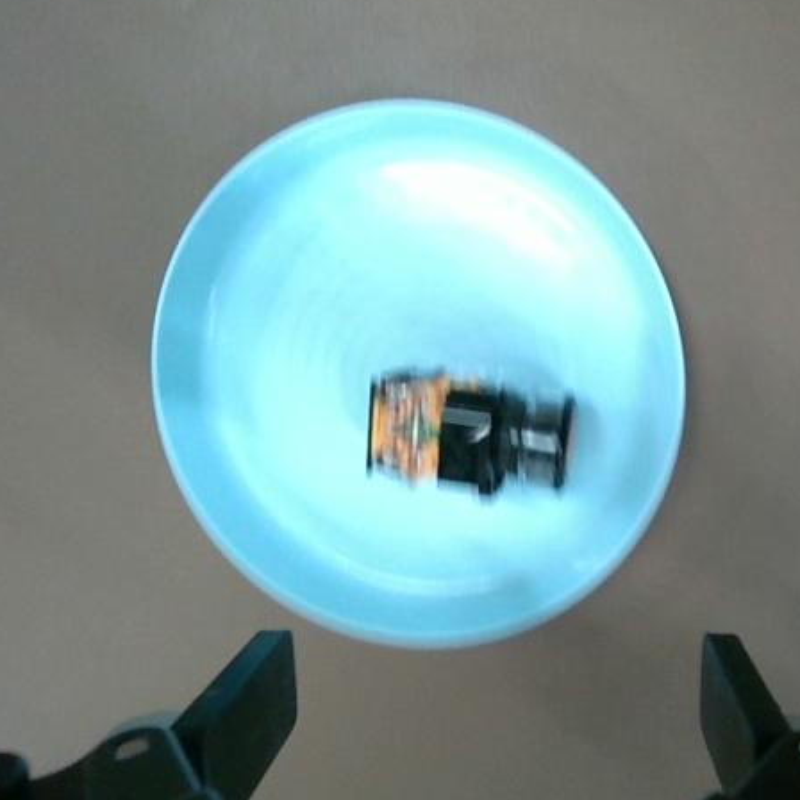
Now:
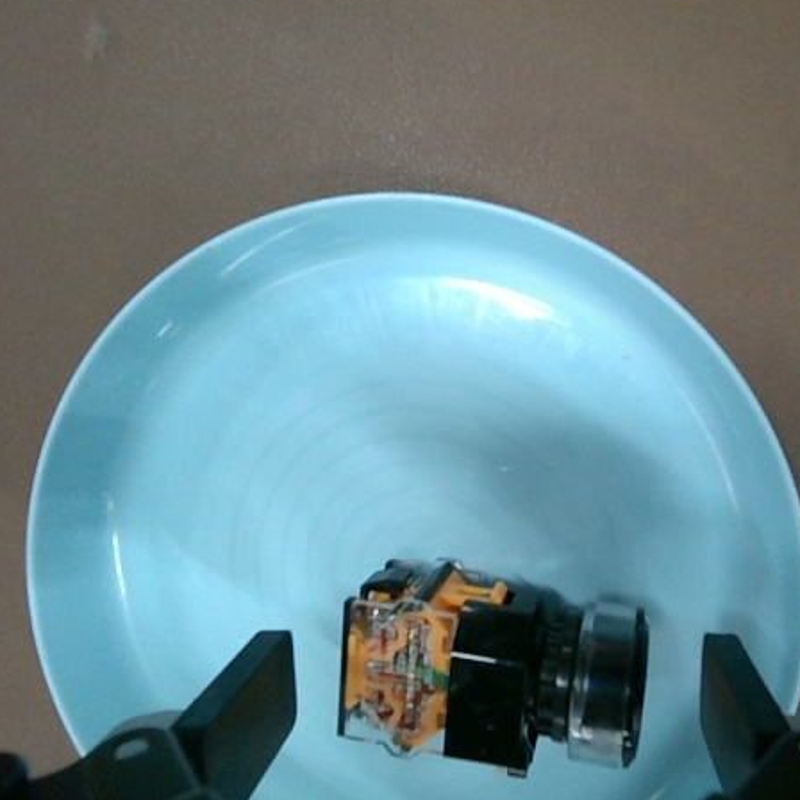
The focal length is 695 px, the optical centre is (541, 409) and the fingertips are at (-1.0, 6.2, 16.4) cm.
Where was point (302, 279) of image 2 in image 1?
[339, 169]
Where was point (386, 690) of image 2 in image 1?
[399, 440]
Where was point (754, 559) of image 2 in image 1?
[650, 365]
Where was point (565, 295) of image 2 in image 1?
[542, 188]
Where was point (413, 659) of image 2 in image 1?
[416, 419]
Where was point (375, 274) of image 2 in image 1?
[393, 166]
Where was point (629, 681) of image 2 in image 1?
[558, 434]
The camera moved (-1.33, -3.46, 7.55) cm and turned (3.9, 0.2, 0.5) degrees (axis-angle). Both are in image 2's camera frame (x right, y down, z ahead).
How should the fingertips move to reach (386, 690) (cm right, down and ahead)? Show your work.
Same point in image 1: (399, 440)
Lens distortion: small
Corrected for the turn = (399, 440) rotated by (-3.9, -0.2, -0.5) degrees = (396, 489)
Disparity in y = 489 - 690 = -201 px
Pixels from centre = 489 - 409 = 80 px
Depth = (focal length * move down - pixels from centre * move ahead) / disparity = (695 * (-3.46) - 80 * 7.55) / (-201) = (-2404.7 - 604) / (-201) = -3008.7 / (-201) = 15.0 cm
Right of the camera = (x - centre x) * depth / focal length = (386 - 541) * 15.0 / 695 = -3.3 cm
Down from the camera = (y - centre y) * depth / focal length = (690 - 409) * 15.0 / 695 = 6.1 cm
From the fingertips = (right, down, depth) - fingertips = (-3.3, 6.1, 15.0) - (-1.0, 6.2, 16.4) = (-2.3, -0.1, -1.4) cm
Between the fingers? maybe
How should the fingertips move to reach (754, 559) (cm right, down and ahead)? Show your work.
Same point in image 1: (650, 365)
Lens distortion: small
Corrected for the turn = (650, 365) rotated by (-3.9, -0.2, -0.5) degrees = (647, 411)
Disparity in y = 411 - 559 = -148 px
Pixels from centre = 411 - 409 = 2 px
Depth = (focal length * move down - pixels from centre * move ahead) / disparity = (695 * (-3.46) - 2 * 7.55) / (-148) = (-2404.7 - 15.1) / (-148) = -2419.8 / (-148) = 16.4 cm
Right of the camera = (x - centre x) * depth / focal length = (754 - 541) * 16.4 / 695 = 5.0 cm
Down from the camera = (y - centre y) * depth / focal length = (559 - 409) * 16.4 / 695 = 3.5 cm
From the fingertips = (right, down, depth) - fingertips = (5.0, 3.5, 16.4) - (-1.0, 6.2, 16.4) = (6.0, -2.7, 0.0) cm
Between the fingers? no
